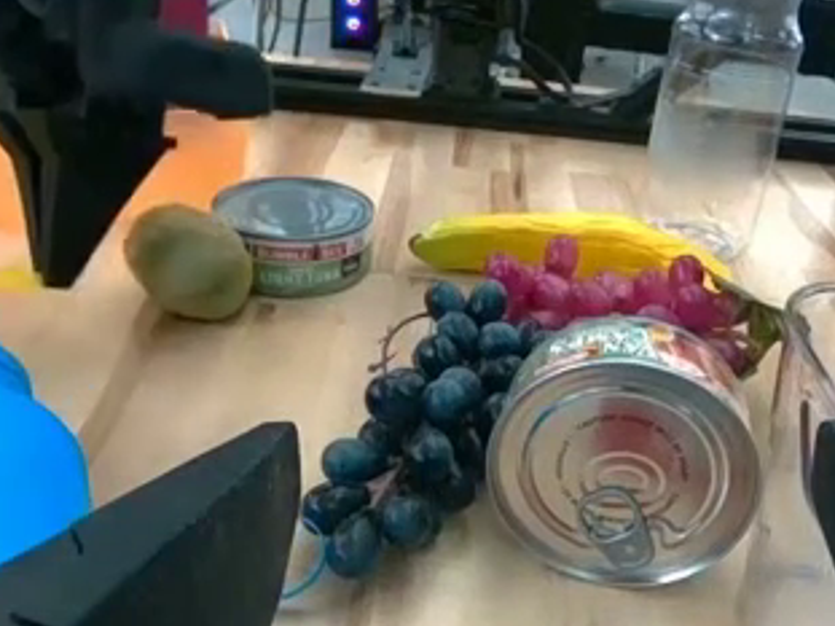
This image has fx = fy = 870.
Q: What depth does the camera see the tin near (293, 235) at, in cm? Roughly is fine. Answer in JSON.
A: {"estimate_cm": 43}
Q: What depth does the camera see the kiwi near (186, 256) at, in cm? Roughly is fine. Answer in JSON.
A: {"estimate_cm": 39}
Q: For my lab report, what is the width of the kiwi near (186, 256), in cm? Roughly is fine. Answer in JSON.
A: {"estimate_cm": 6}
